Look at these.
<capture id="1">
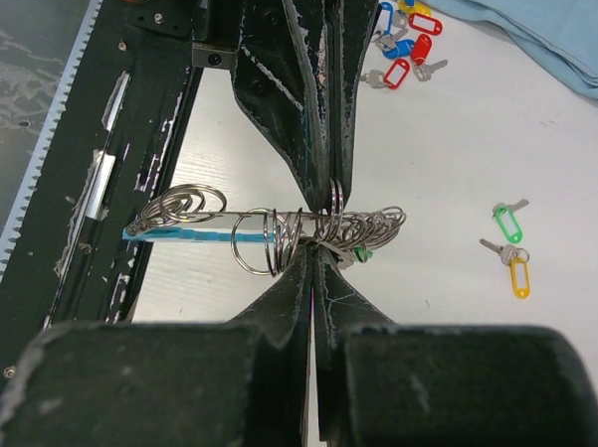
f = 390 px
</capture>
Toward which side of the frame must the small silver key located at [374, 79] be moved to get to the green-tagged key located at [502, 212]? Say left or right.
Right.

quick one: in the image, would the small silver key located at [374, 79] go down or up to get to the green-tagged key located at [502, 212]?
Down.

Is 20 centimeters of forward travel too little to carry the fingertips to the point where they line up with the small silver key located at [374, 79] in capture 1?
Yes.

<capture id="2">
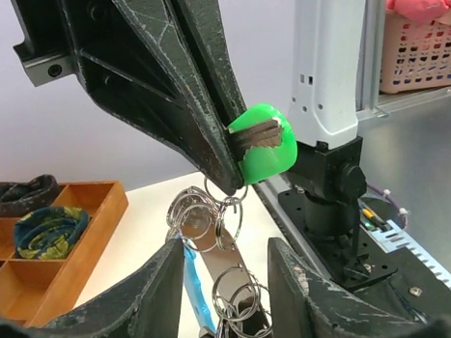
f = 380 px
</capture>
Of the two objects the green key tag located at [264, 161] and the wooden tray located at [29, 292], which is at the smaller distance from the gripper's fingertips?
The green key tag.

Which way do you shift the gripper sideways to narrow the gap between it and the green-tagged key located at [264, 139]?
Right.

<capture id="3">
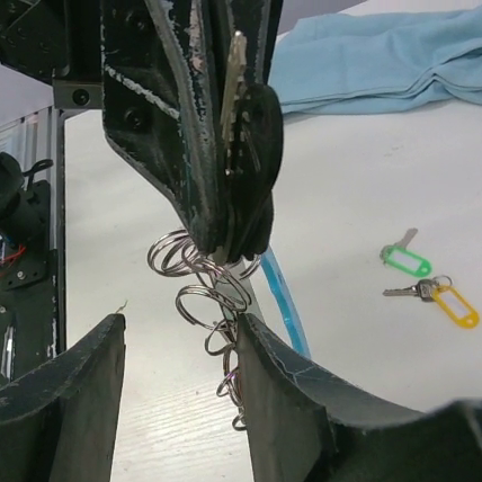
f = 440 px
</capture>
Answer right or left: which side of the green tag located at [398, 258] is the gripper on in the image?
Left.

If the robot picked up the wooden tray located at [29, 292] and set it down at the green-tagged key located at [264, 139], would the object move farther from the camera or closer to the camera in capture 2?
Closer.

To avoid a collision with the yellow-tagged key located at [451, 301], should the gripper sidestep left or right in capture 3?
Left.

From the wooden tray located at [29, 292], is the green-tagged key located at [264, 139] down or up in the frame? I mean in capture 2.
Up.

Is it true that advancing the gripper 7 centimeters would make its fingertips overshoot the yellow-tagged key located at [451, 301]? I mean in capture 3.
No.

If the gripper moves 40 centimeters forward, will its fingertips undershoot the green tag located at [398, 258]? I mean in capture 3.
No.

